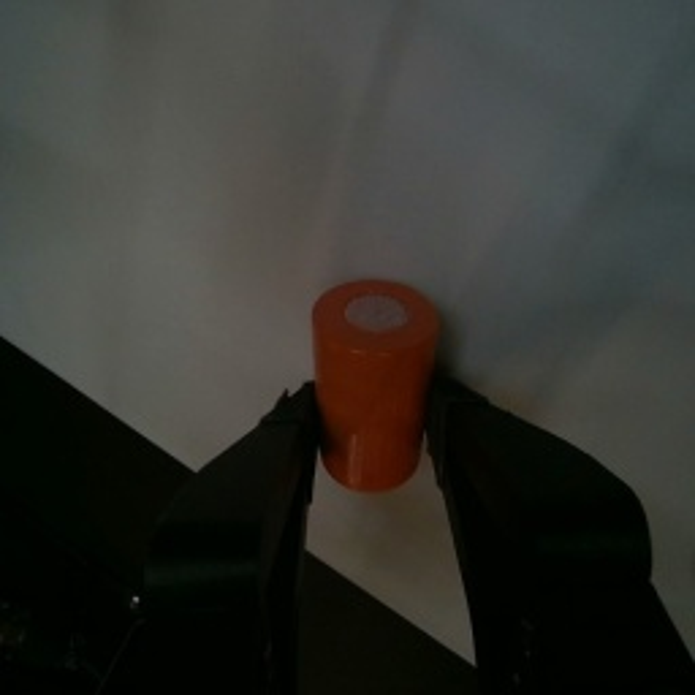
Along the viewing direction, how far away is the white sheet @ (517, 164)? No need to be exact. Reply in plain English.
It's about 0.12 m away.
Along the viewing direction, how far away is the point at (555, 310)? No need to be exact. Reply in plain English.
It's about 0.13 m away.
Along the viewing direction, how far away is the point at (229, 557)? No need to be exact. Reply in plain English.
It's about 0.07 m away.
